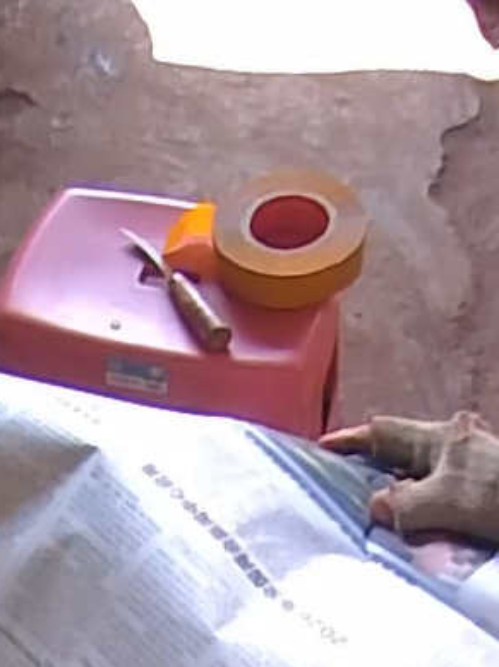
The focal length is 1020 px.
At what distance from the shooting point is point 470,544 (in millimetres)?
529

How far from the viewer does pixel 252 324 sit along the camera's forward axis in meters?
0.93

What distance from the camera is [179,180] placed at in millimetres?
1611

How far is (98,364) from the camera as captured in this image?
2.947 ft

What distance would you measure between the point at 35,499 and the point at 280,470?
0.424 ft

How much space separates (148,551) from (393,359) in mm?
875

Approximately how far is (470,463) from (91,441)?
0.20m

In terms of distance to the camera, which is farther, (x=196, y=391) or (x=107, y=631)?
(x=196, y=391)

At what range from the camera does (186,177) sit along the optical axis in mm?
1606

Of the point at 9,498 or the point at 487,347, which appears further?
the point at 487,347

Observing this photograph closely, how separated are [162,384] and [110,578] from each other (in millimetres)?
428

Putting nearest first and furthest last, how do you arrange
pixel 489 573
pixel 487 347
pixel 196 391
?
1. pixel 489 573
2. pixel 196 391
3. pixel 487 347

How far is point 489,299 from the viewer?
1.43 metres

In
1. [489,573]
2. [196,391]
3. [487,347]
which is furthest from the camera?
[487,347]

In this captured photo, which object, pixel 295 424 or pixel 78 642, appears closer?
pixel 78 642

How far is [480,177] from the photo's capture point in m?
1.66

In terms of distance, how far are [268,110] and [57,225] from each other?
2.789ft

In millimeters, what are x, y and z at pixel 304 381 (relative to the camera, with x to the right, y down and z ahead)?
(48, 42, 899)

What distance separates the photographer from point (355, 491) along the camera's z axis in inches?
21.86

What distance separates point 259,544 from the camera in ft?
1.62

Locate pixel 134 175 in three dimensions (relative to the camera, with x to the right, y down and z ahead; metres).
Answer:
(-0.182, -0.250, 1.633)

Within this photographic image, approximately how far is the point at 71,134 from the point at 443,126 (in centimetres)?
63.5

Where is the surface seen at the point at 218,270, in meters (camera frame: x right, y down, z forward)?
(-0.028, -0.058, 0.942)
